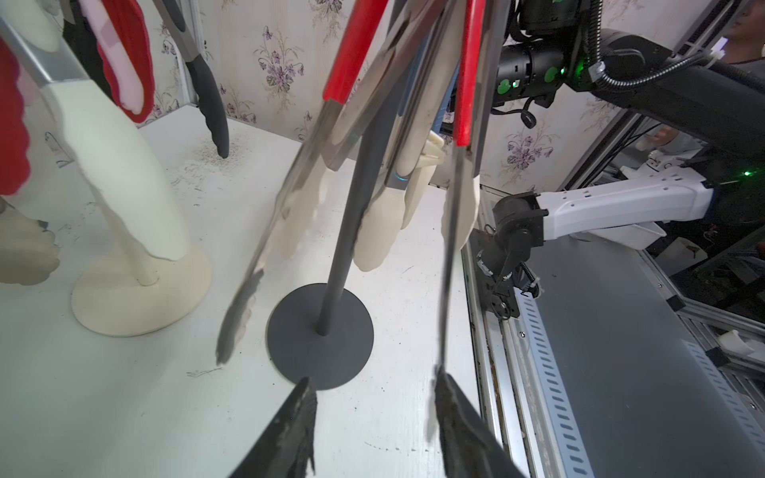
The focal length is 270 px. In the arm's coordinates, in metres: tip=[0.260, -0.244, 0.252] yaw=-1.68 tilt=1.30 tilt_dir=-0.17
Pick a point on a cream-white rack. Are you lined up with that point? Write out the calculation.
Cream-white rack: at (140, 290)
Spot straight below the gripper: below the image
Gap right in the image ≈ -0.249 m
Gap up in the image ≈ 0.166 m
Image right, in the arm's axes = (cos(yaw), sin(yaw)) = (cos(-1.68), sin(-1.68)) = (-0.109, -0.994)
Image up, in the arm's axes = (-sin(yaw), cos(yaw)) = (0.994, -0.109)
Move = gap right × image right + gap up × image up = -0.249 × (-0.109, -0.994) + 0.166 × (0.994, -0.109) = (0.192, 0.229) m
Goal = tip + move = (0.260, -0.244) + (0.192, 0.229) = (0.452, -0.015) m
Length of the move = √(0.192² + 0.229²) = 0.299 m
Lined up (within 0.02 m)? 0.299 ≥ 0.02, so no
